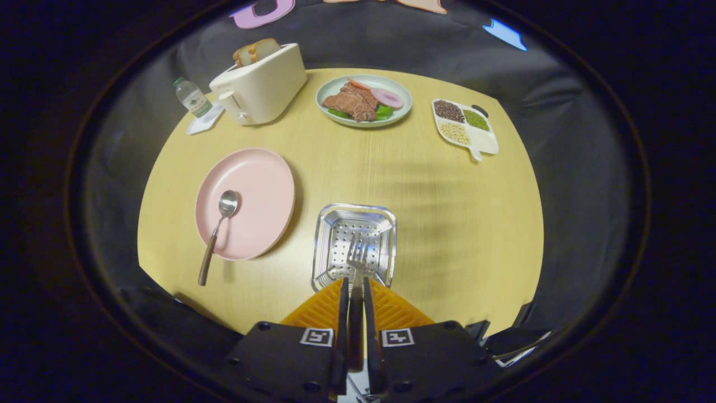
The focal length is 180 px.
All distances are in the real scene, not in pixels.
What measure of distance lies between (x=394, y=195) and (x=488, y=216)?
7.83 inches

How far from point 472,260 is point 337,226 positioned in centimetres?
24.4

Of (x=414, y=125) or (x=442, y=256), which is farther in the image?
(x=414, y=125)

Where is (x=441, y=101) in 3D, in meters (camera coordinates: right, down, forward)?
(0.201, -0.308, 0.349)

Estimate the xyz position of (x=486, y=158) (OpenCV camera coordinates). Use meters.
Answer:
(0.291, -0.135, 0.336)

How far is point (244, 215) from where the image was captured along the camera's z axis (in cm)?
27.0

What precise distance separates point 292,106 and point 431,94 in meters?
0.37

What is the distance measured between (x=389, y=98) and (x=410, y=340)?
17.64 inches

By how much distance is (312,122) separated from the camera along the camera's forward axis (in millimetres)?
339

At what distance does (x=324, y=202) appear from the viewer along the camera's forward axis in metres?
0.29

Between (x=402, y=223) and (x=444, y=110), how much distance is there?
32.6 centimetres

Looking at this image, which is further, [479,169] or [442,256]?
[479,169]

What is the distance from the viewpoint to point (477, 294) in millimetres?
246

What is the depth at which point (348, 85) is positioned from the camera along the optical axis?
1.083 ft

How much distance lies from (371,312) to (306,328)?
0.130 feet

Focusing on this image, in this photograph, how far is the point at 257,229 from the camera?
26.5 centimetres

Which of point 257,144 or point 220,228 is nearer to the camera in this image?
point 220,228

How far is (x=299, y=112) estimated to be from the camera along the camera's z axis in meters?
0.35

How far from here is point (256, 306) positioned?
22.6cm

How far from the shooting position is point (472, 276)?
0.26 metres

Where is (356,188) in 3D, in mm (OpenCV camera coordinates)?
(-8, -39, 301)
